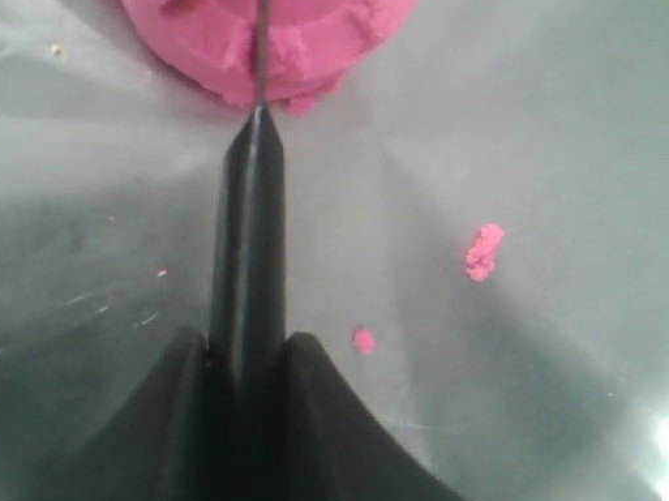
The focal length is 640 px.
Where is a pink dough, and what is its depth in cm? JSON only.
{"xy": [484, 247], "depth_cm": 17.4}
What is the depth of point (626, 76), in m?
0.19
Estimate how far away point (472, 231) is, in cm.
17.3
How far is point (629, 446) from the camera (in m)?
0.18
